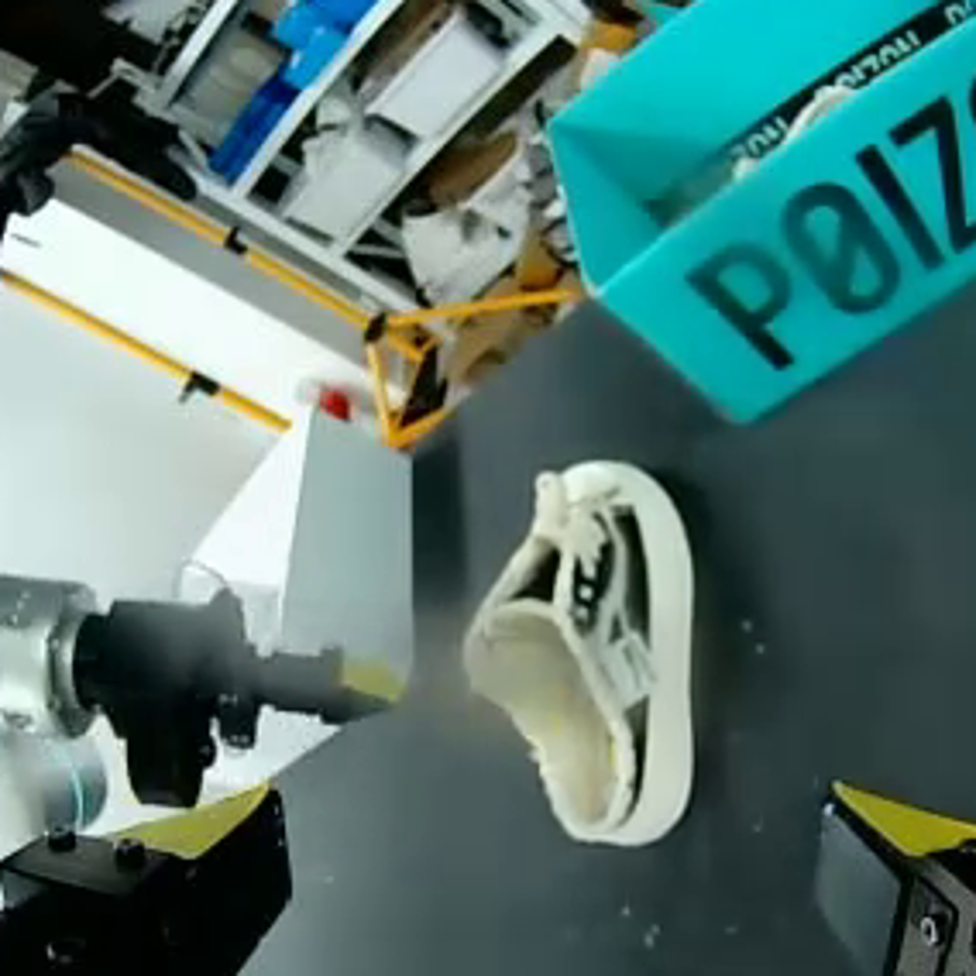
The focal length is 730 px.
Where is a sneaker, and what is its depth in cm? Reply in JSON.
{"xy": [579, 634], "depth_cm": 38.7}
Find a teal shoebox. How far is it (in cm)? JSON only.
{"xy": [754, 231], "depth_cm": 35.8}
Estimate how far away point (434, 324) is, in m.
2.639
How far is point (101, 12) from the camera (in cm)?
189.8
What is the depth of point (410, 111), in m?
1.935
